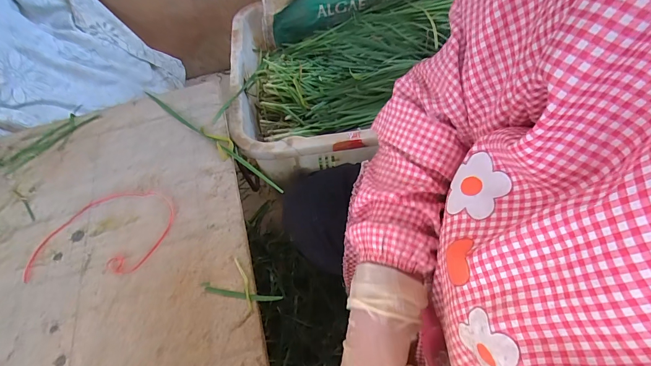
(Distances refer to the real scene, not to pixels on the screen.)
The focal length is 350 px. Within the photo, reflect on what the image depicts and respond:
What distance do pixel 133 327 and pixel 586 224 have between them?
0.43 metres

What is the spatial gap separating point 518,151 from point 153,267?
1.355 ft

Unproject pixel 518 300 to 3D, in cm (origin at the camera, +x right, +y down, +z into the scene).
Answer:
(10.2, 6.2, 18.3)

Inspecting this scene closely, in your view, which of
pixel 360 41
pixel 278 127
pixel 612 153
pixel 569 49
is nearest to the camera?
pixel 569 49

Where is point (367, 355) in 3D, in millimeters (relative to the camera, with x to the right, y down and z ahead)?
(30, 125, 252)

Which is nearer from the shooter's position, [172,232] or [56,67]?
[172,232]

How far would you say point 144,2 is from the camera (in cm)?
112.6

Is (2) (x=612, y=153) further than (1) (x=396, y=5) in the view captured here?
No

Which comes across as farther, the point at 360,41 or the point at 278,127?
the point at 360,41

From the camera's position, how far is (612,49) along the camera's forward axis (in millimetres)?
139

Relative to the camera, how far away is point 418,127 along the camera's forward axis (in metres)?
0.30

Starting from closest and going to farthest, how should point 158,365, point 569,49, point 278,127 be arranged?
point 569,49, point 158,365, point 278,127

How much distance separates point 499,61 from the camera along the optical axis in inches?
9.32

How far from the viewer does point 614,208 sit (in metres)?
0.14

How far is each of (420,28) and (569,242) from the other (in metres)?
0.69

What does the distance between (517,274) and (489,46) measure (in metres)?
0.15

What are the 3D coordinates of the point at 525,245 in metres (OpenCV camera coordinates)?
(0.106, 0.033, 0.183)

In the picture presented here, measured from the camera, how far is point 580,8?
5.74 inches

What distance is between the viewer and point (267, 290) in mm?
740

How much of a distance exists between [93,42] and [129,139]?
622mm

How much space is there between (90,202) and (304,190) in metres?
0.31

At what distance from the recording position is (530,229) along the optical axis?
18.1 cm

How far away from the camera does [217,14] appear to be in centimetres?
112.5
